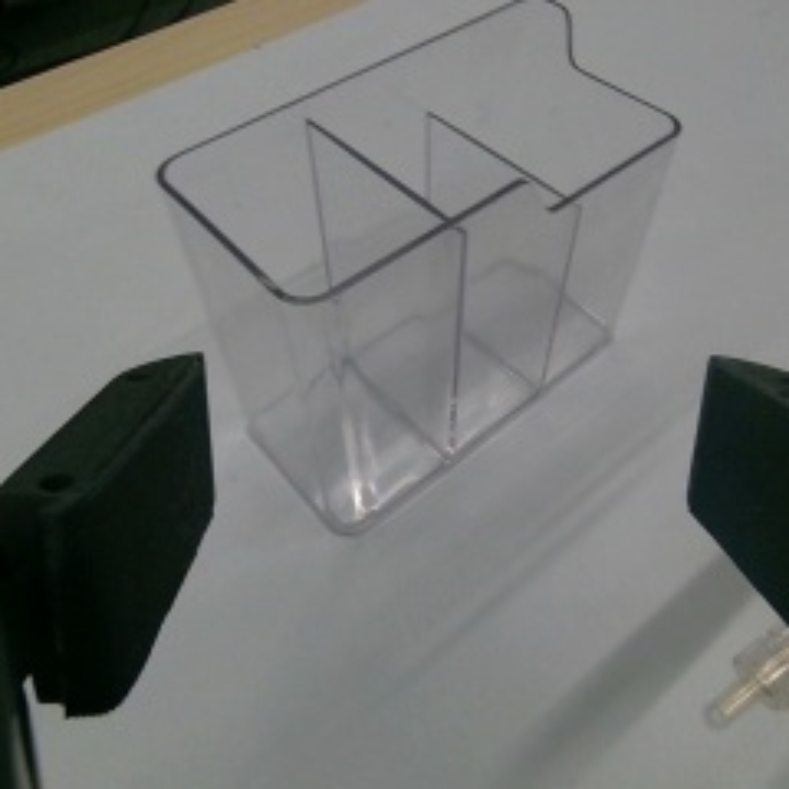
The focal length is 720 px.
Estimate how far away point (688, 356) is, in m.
0.258
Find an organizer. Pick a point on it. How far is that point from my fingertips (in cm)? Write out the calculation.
Where the fingertips would meet: at (471, 407), depth ≈ 11.2 cm
Organizer: at (445, 169), depth ≈ 21.6 cm
Ahead = object depth − fingertip depth = 21.6 − 11.2 = 10.4 cm
Right of the fingertips ≈ 0.1 cm
Down from the fingertips ≈ -7.0 cm
Distance = √(ahead² + right² + down²) = √(10.4² + 0.1² + (-7.0)²) = 12.5 cm
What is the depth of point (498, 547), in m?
0.216
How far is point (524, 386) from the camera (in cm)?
23.5
